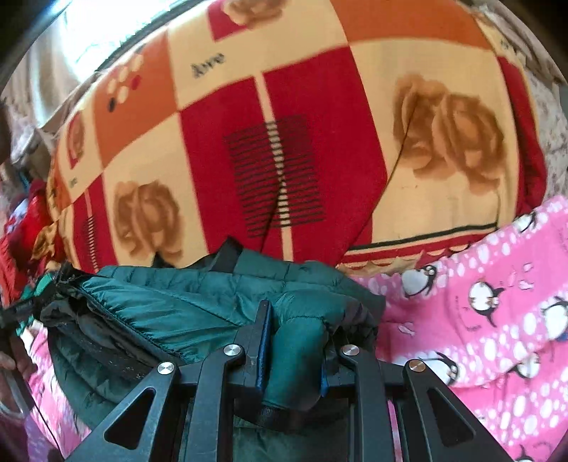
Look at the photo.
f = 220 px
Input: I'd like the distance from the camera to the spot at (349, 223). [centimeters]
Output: 25.7 cm
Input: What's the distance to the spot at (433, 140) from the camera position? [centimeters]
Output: 21.1 cm
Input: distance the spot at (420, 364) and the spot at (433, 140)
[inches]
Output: 11.0 in
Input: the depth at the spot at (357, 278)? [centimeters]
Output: 26.5 cm
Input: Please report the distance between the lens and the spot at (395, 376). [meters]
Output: 0.066 m
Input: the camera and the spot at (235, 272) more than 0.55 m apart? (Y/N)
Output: N
